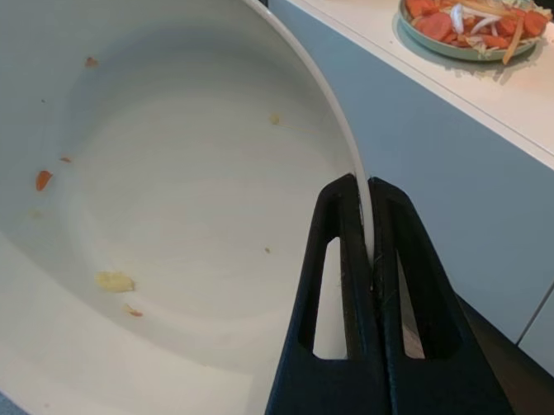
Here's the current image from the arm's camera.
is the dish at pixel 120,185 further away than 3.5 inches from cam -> Yes
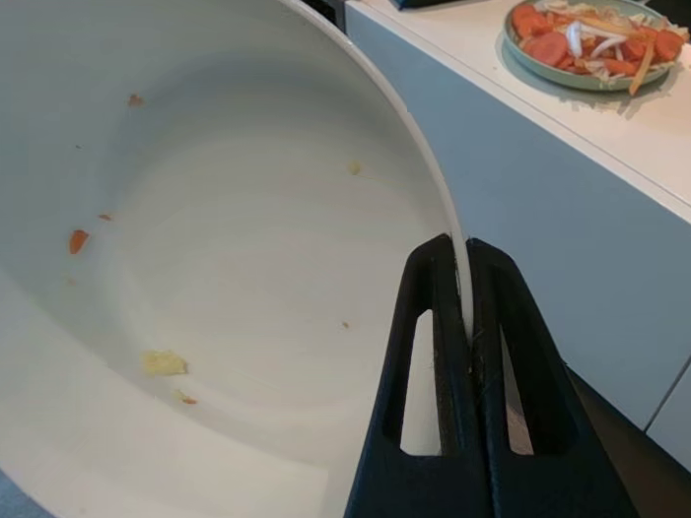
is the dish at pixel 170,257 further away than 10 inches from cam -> No
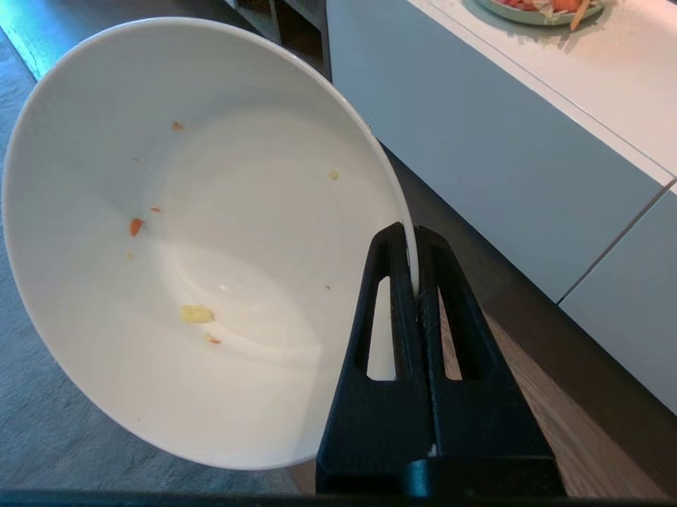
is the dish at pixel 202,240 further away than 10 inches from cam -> No
